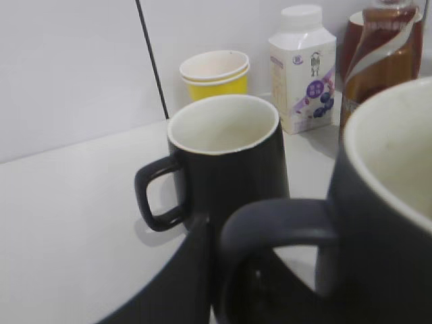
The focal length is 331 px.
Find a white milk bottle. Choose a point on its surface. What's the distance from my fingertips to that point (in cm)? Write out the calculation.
Where the fingertips would meet: pixel (223, 248), depth ≈ 12.0 cm
White milk bottle: pixel (304, 68), depth ≈ 33.1 cm
Ahead = object depth - fingertip depth = 33.1 - 12.0 = 21.1 cm
Right of the fingertips ≈ 8.5 cm
Down from the fingertips ≈ -11.7 cm
Distance = √(ahead² + right² + down²) = √(21.1² + 8.5² + (-11.7)²) = 25.6 cm
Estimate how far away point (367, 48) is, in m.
0.26
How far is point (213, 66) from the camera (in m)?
0.36
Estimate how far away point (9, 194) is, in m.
0.34
